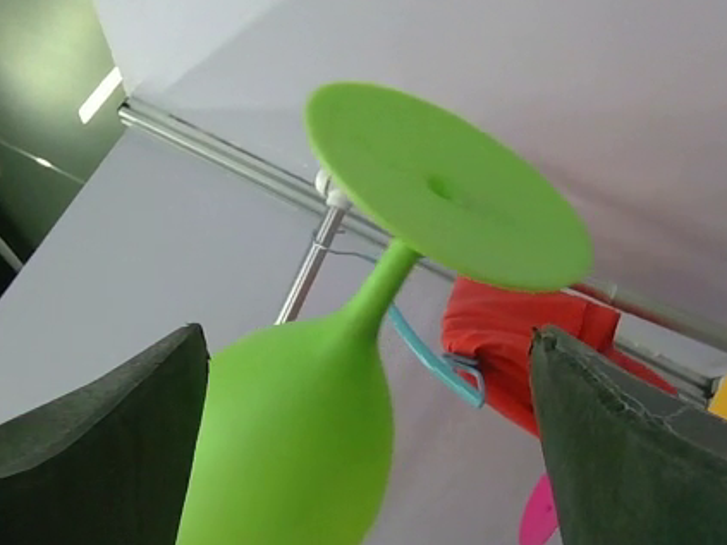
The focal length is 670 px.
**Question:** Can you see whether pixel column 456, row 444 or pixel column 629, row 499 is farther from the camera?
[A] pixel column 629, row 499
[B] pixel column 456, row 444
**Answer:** B

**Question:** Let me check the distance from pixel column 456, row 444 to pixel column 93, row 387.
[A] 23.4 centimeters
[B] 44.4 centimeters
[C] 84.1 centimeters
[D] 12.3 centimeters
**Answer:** C

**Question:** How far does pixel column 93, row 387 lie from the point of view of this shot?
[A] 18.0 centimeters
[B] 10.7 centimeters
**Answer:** B

